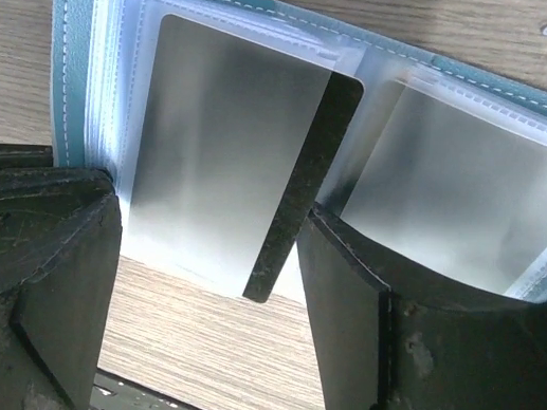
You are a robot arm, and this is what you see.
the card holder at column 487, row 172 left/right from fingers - Right 2.9 inches.
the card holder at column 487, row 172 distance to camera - 4.7 inches.
